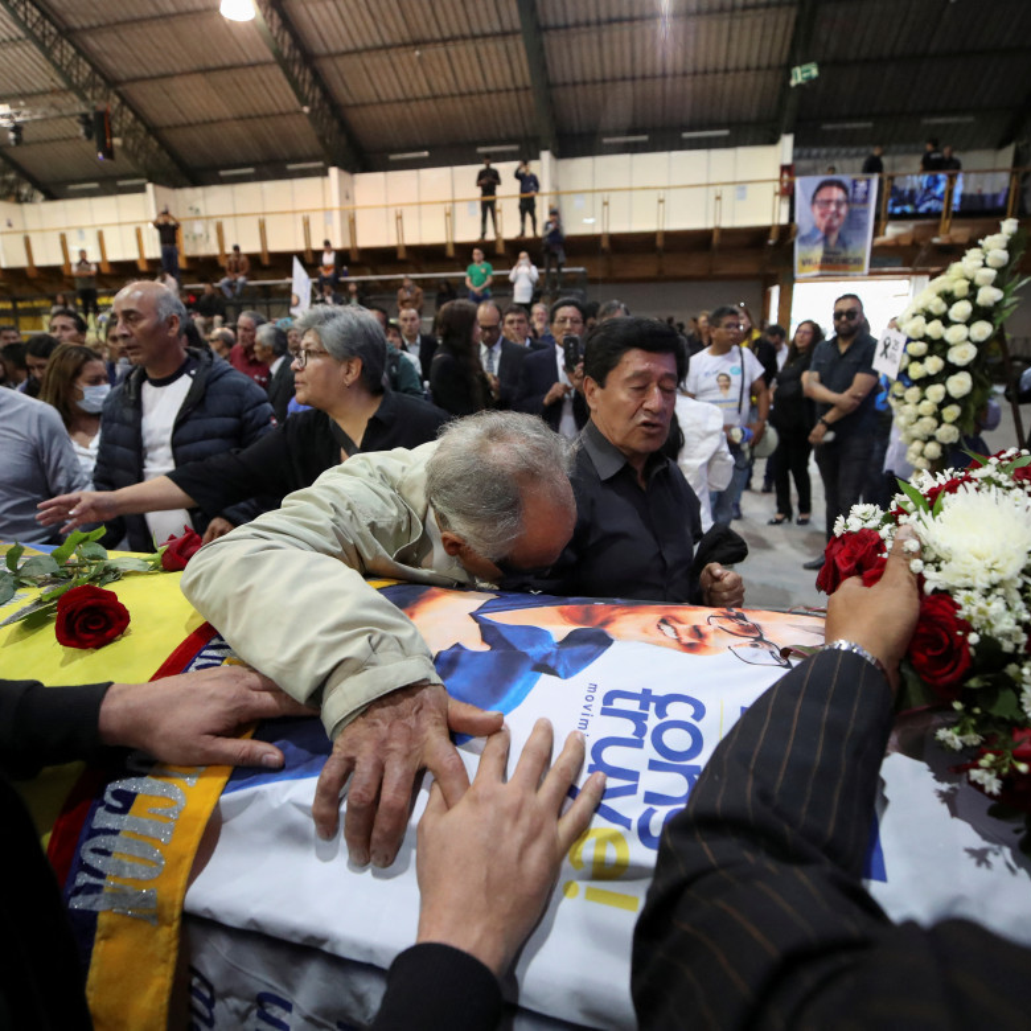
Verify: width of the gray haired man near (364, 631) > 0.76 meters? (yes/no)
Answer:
No.
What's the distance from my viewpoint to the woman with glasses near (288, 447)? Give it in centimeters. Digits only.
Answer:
191.9
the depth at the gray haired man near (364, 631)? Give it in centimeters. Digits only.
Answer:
105.2
